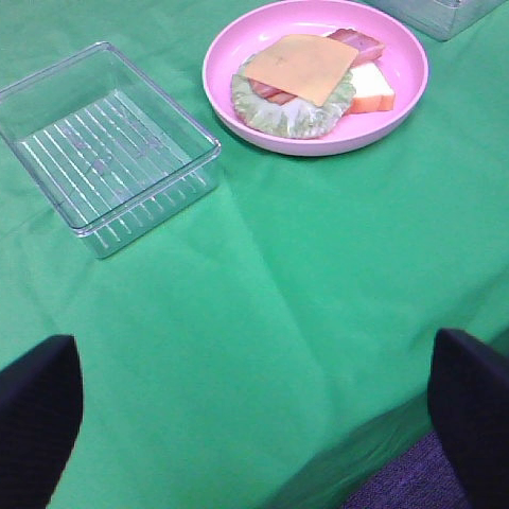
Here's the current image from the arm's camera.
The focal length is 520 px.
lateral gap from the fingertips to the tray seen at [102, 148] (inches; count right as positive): -5
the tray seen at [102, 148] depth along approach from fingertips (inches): 15
